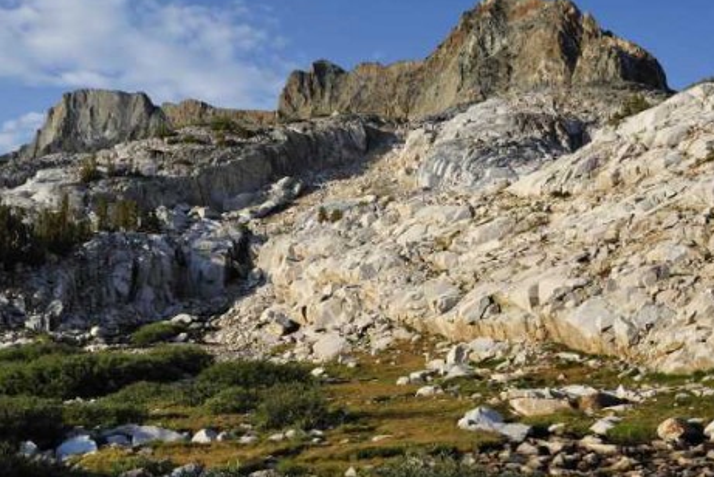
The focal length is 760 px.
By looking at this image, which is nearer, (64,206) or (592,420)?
(592,420)

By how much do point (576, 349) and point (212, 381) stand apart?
40.4 ft

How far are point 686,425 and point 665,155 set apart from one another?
2050cm

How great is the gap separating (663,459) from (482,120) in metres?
52.0

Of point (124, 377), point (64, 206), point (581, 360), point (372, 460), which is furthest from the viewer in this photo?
point (64, 206)

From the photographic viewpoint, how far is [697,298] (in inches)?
848

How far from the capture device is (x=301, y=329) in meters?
39.8

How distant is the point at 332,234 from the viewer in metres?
46.7

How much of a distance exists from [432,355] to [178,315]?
77.2 feet

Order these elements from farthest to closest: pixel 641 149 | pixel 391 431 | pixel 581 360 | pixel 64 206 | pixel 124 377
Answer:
pixel 64 206 > pixel 641 149 > pixel 124 377 > pixel 581 360 > pixel 391 431

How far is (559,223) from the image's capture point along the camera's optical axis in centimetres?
3174

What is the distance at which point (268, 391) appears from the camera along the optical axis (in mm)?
22945

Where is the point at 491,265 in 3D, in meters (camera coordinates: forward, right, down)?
(31.66, 5.63, 1.13)

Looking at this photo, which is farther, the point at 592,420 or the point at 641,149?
the point at 641,149

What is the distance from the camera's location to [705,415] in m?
14.6

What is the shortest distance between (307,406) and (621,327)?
10.2 meters

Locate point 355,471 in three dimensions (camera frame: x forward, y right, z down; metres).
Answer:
(12.38, -0.02, 3.76)

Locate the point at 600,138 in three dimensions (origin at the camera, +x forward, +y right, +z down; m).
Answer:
(38.18, 12.35, -5.07)

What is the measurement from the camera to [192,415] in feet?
66.3

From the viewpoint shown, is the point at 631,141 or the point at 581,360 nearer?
the point at 581,360

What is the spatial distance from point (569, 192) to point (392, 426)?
68.8 ft

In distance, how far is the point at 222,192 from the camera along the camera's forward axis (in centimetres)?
6940

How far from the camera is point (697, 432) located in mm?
13372
